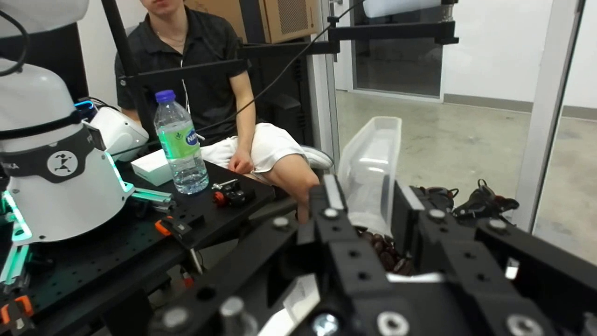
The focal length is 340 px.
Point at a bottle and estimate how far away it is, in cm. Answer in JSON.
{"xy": [181, 143], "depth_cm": 67.0}
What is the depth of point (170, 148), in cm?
67.1
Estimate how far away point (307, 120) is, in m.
2.53
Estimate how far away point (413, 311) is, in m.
0.08
